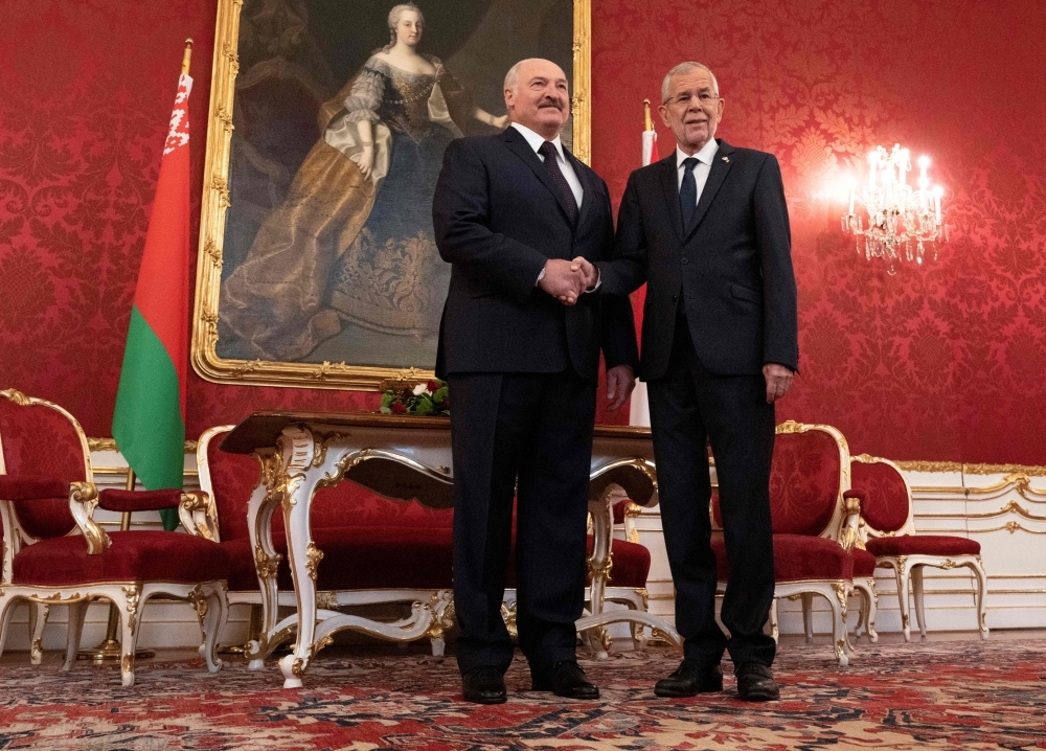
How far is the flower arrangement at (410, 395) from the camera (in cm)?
294.3
